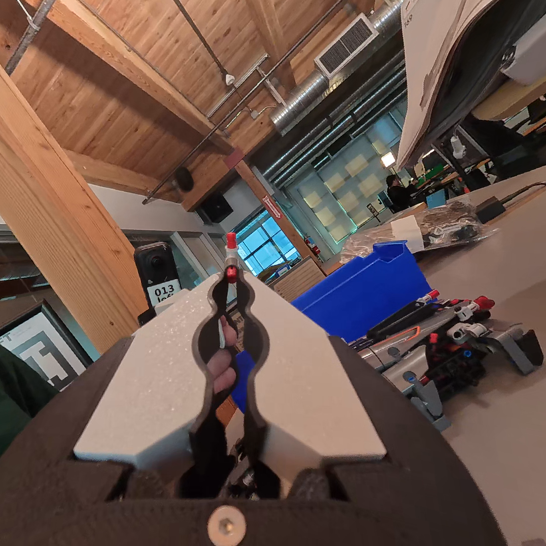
Q: What's the camera depth reading for the point at [15, 24], in m? A rough figure will do. Answer in JSON.
A: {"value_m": 2.2}
Q: The point at [59, 52] — depth, in m? A rough figure will do. Answer in JSON.
A: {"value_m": 2.6}
Q: How far is the point at [510, 155] away from the point at [215, 52], in m? A rough figure will do. Answer in JSON.
A: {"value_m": 3.2}
Q: What's the camera's distance to the point at [316, 60], in m? A rough figure will do. Answer in JSON.
A: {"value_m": 4.5}
Q: I need the actual distance from the point at [15, 24] to the point at [490, 390], not the on-screen one. (in m) A rough figure will do. Answer in JSON.
A: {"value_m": 3.3}
Q: Is the point at [467, 463] more in the foreground than the point at [490, 390]? Answer in JSON.
A: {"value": true}
Q: From where this photo was taken, how far away is the point at [510, 155], in m? A rough figure will do. Answer in JSON.
A: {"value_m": 2.4}
Q: How far from the camera would you say the point at [215, 52] is, in m? A rough figure will do. Answer in JSON.
A: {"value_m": 3.9}
